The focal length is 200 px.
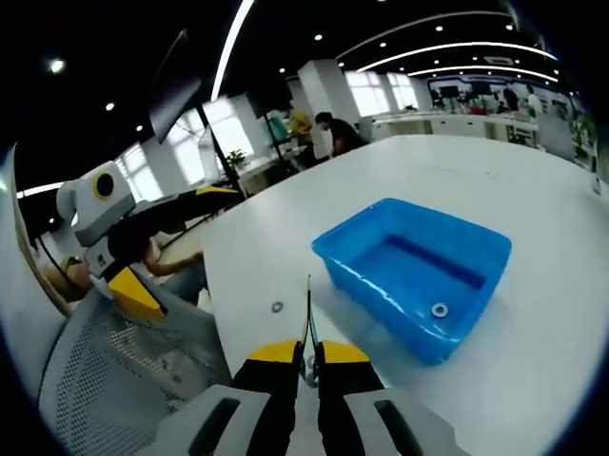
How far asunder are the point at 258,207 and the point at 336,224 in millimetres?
331

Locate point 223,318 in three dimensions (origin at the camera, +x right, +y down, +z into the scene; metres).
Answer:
(-0.110, 0.098, 0.234)

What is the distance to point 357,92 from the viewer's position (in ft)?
13.017

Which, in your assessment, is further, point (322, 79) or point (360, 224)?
point (322, 79)

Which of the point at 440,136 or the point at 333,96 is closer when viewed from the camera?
the point at 440,136

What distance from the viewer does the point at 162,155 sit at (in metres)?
3.083

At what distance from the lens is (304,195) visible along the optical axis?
531mm

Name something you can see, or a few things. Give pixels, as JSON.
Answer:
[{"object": "tweezers", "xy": [309, 318]}]

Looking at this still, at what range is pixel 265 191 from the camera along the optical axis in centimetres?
74.7

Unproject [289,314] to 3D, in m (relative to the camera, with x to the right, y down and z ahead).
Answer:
(-0.019, 0.077, 0.208)

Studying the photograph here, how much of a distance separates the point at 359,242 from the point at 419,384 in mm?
169

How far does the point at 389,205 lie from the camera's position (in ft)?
0.764

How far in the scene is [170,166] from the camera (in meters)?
3.252

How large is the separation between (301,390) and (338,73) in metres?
4.651

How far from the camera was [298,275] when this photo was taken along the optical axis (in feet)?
0.861

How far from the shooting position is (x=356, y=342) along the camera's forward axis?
15.6cm

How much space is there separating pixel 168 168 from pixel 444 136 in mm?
4492

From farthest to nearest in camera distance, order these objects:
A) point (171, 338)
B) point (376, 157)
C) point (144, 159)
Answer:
point (144, 159) → point (376, 157) → point (171, 338)
